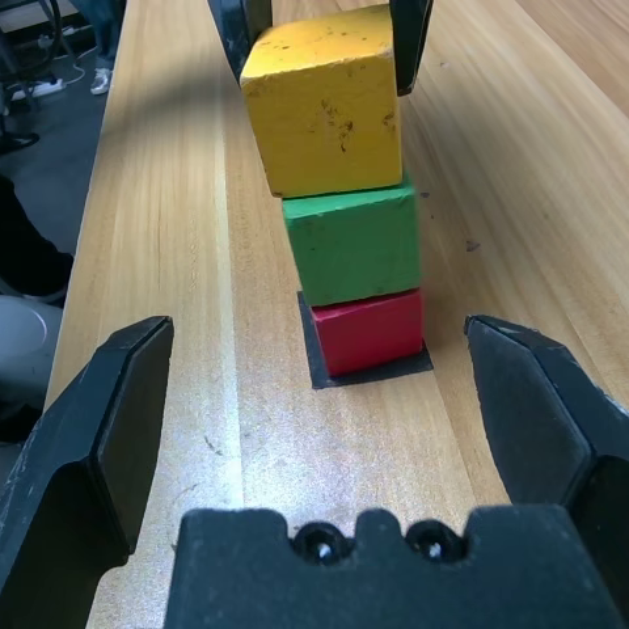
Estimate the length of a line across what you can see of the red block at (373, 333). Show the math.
Physical size ≈ 4.1 cm
Opposite edges: (319, 343), (424, 324)
Apparent size = √((424 - 319)² + (343 - 324)²) = 107 px
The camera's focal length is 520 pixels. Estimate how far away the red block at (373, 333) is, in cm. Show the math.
Depth = focal length · physical size / apparent size = 520 · 4.1 / 107 = 19.9 cm
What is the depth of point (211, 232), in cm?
28.7
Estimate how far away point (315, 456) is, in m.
0.198
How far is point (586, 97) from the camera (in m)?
0.293
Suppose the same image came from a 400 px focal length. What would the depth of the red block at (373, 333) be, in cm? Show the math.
Depth = focal length · physical size / apparent size = 400 · 4.1 / 107 = 15.3 cm
